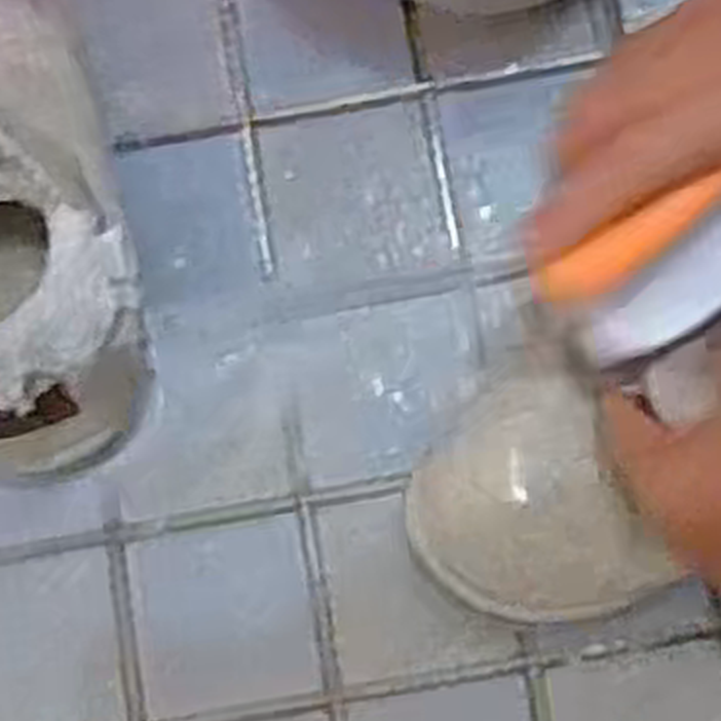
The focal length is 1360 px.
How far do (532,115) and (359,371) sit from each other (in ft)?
0.40

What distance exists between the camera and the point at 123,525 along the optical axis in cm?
53.0

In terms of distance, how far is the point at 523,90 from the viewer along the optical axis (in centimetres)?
53.6

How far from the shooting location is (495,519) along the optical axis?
1.590 feet

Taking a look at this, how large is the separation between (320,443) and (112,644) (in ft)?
0.35

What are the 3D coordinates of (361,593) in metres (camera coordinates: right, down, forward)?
(0.001, 0.088, 0.517)

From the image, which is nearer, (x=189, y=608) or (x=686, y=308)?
(x=686, y=308)

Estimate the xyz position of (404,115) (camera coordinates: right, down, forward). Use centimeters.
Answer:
(1.8, -9.7, 54.0)

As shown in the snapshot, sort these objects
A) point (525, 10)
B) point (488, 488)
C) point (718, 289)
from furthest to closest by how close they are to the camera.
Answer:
point (525, 10), point (488, 488), point (718, 289)

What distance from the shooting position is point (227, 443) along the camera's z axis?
53.3cm

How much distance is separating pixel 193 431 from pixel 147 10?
17.0cm

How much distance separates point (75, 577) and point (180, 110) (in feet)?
0.61

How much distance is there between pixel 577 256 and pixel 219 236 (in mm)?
185

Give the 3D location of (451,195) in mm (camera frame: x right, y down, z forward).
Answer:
(36, -65, 536)

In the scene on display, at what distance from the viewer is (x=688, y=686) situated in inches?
19.43

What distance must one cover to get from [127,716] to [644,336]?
24.1 centimetres

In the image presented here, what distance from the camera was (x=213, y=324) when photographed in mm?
538

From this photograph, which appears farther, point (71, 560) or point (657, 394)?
point (71, 560)

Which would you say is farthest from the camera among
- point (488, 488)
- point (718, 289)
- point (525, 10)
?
point (525, 10)

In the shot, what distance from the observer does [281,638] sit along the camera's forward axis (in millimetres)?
516

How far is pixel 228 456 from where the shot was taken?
532mm

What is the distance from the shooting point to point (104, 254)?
44.3 cm

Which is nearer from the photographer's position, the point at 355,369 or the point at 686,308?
the point at 686,308
